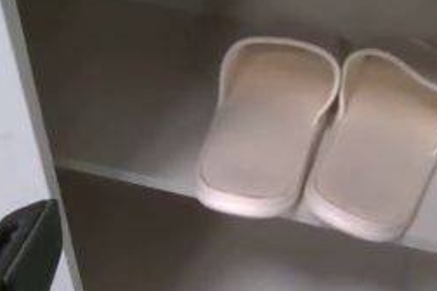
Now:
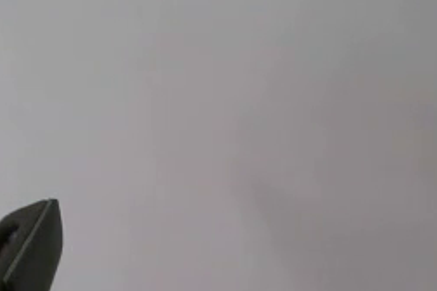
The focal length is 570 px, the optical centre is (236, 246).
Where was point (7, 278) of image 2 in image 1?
on the gripper
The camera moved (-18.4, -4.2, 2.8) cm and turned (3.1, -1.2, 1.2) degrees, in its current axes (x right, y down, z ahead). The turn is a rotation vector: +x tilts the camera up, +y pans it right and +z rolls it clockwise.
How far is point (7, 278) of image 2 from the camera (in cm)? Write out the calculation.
Match in image 1: it moves with the camera, so can't triangulate
Depth ≈ 9.6 cm
